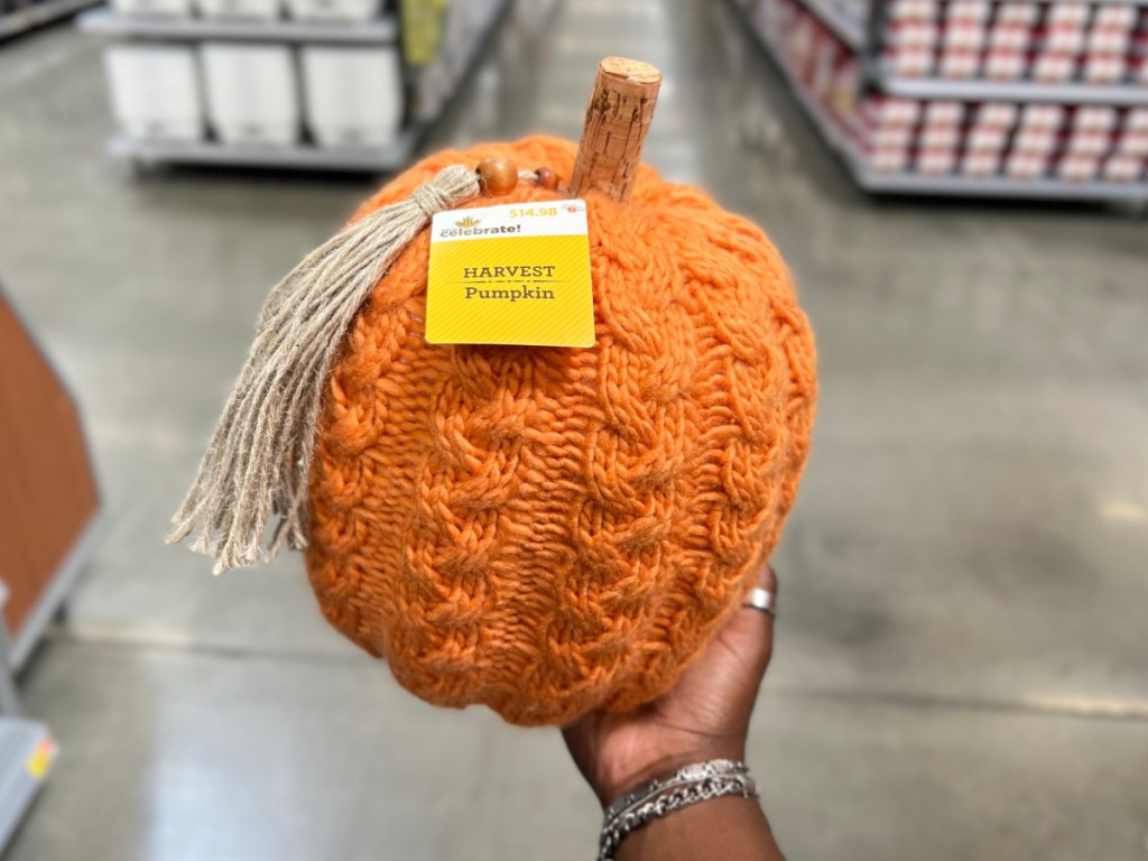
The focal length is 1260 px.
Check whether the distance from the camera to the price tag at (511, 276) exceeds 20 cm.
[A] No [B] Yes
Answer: [B] Yes
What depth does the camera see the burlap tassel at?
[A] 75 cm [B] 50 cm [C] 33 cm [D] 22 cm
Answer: [B] 50 cm
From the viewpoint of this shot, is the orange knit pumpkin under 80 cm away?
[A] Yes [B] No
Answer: [A] Yes
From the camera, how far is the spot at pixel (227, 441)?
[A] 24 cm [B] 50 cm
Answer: [B] 50 cm
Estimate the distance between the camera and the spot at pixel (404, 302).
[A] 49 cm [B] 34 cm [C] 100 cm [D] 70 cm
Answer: [A] 49 cm
